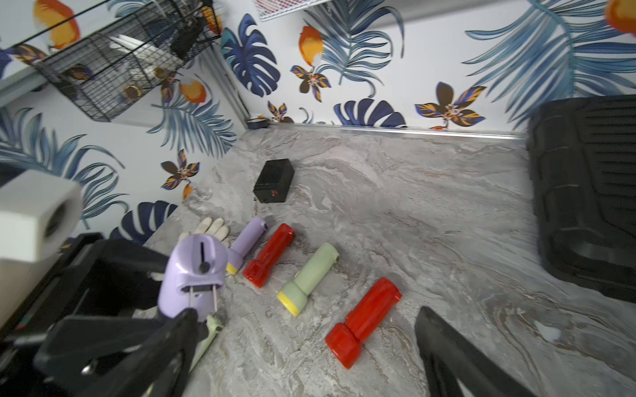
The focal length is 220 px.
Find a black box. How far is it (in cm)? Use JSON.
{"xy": [277, 174], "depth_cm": 54.0}
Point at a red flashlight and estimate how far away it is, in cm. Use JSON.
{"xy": [345, 339], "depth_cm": 29.1}
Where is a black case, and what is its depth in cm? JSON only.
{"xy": [570, 215], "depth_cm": 25.8}
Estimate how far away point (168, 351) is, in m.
0.076
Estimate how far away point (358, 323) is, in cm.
30.3
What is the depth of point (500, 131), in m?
0.461
